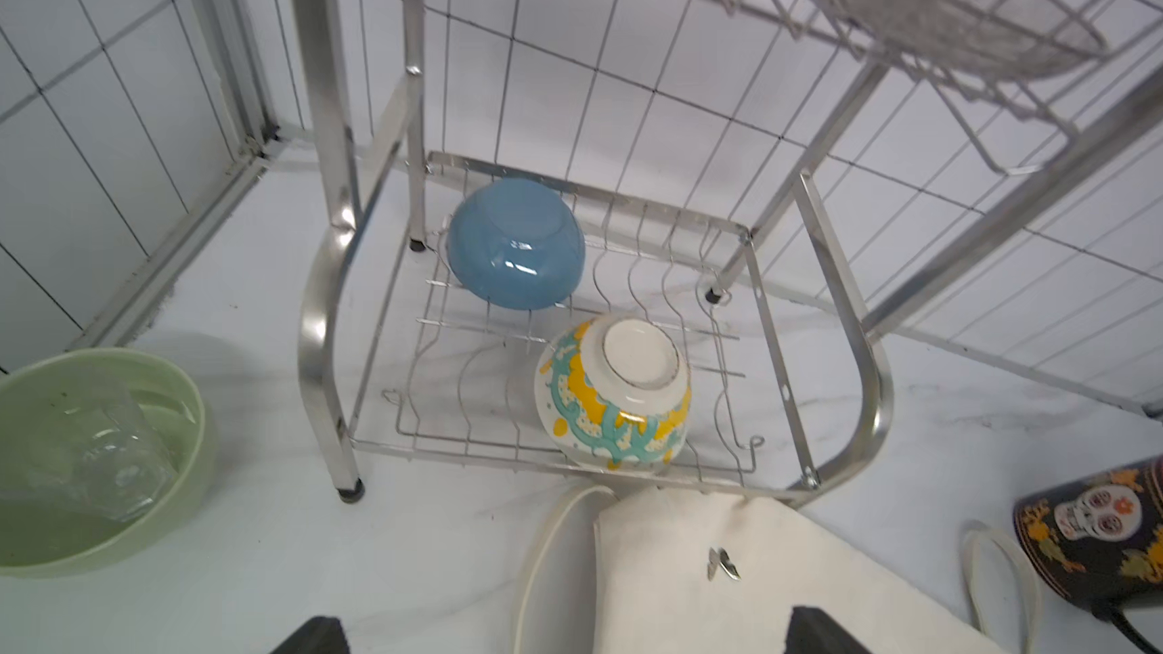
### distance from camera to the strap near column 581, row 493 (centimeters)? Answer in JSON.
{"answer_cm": 32.3}

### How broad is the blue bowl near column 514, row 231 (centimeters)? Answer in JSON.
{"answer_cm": 10.1}

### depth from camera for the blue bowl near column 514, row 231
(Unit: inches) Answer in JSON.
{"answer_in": 12.7}

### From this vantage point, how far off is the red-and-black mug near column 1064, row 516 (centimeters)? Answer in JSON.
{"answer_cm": 39.3}

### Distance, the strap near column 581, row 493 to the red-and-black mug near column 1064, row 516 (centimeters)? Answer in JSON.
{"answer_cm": 42.8}

